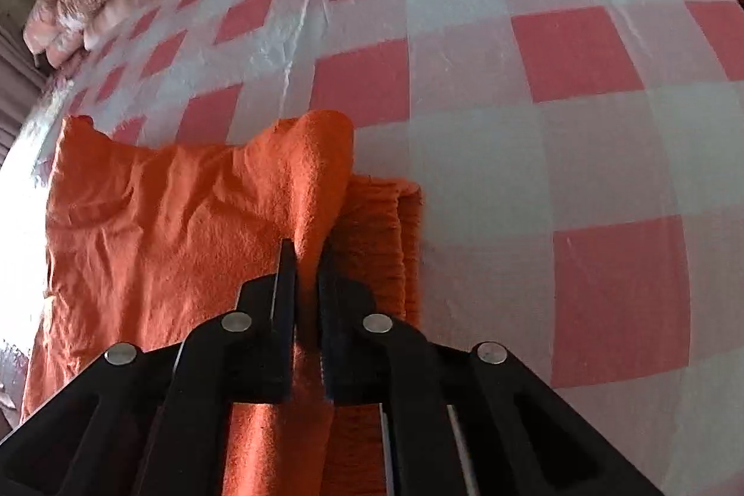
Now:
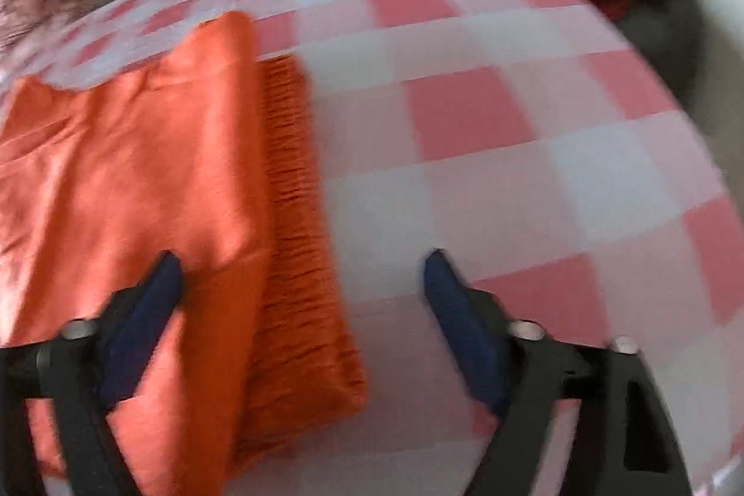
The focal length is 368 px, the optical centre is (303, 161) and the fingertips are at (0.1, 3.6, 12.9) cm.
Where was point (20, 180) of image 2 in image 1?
[84, 265]
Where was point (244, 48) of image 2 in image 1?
[330, 182]
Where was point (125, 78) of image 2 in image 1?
[183, 165]
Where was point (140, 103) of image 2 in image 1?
[202, 223]
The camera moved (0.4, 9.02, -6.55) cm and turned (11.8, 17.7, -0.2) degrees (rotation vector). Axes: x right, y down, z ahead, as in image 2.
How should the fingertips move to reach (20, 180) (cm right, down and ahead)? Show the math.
Match in image 1: (84, 265)
Lens distortion: too large to triangulate
Depth ≈ 19.8 cm
Right of the camera ≈ -19.5 cm
Down from the camera ≈ 1.3 cm
Offset = (right, down, depth) - fingertips = (-19.5, 1.3, 19.8) - (0.1, 3.6, 12.9) = (-19.6, -2.3, 6.9) cm
If I closed now, would that point be between the fingertips? no
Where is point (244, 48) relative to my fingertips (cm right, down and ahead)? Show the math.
Match in image 1: (330, 182)
Lens distortion: small
With the camera's turn undone = (330, 182) rotated by (-11.8, -17.7, 0.2) degrees = (213, 262)
Disparity in y = 262 - 48 = 214 px
Pixels from centre = 262 - 161 = 101 px
Depth = (focal length × move down - pixels from centre × move ahead) / disparity = (368 × 9.02 - 101 × (-6.55)) / 214 = (3319.36 - (-661.55)) / 214 = 3980.91 / 214 = 18.6 cm
Right of the camera ≈ -3.1 cm
Down from the camera ≈ -6.0 cm
Offset = (right, down, depth) - fingertips = (-3.1, -6.0, 18.6) - (0.1, 3.6, 12.9) = (-3.2, -9.6, 5.7) cm
If I closed now, would that point be between the fingertips? no
